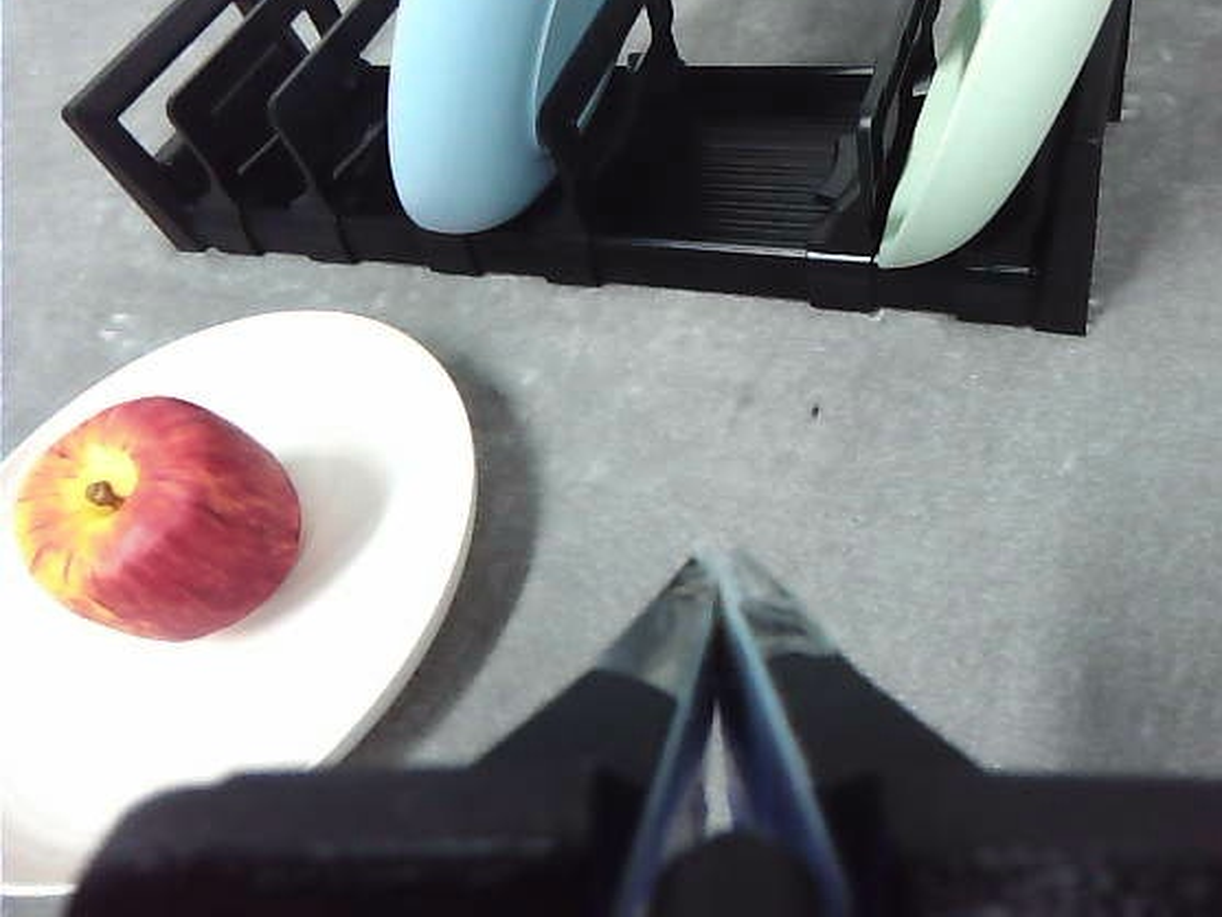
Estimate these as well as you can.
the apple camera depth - 270 millimetres.
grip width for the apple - 74 millimetres.
